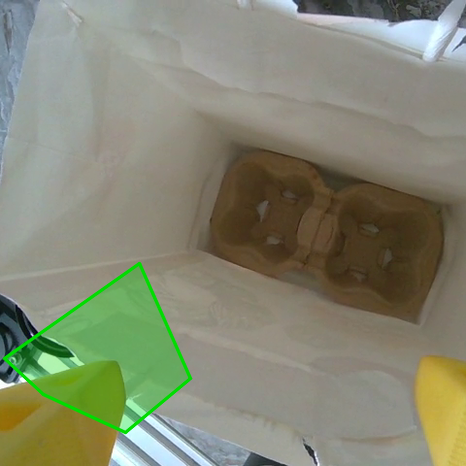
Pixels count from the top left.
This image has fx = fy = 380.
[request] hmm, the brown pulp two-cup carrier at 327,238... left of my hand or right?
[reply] right
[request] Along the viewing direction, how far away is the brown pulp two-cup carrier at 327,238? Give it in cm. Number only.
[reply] 31.8
